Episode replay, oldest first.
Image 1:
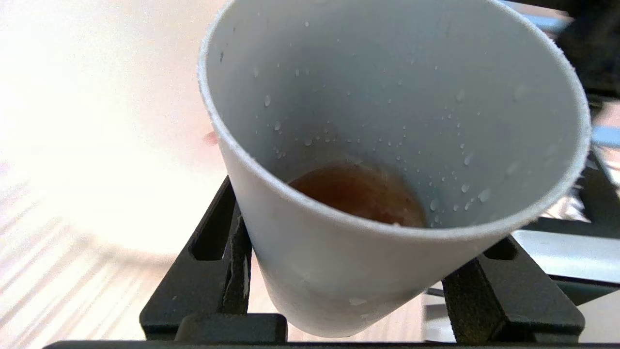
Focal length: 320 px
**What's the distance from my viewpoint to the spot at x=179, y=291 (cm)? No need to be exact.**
7 cm

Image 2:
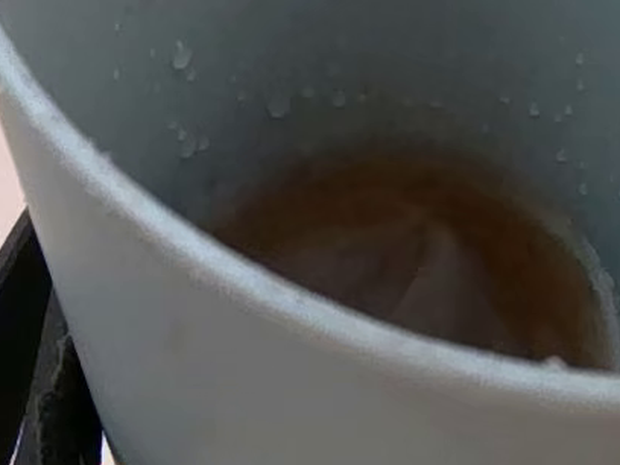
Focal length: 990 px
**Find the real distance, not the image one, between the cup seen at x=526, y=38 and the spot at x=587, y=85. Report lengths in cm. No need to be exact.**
1 cm

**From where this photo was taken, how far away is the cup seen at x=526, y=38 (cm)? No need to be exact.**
11 cm

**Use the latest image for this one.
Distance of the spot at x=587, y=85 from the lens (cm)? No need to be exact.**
11 cm

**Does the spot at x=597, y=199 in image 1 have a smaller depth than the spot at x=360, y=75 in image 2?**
No

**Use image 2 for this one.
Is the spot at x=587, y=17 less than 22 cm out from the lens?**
Yes

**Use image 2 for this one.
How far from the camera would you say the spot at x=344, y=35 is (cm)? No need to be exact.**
11 cm

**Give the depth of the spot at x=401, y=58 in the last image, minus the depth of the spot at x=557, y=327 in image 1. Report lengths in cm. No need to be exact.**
6 cm

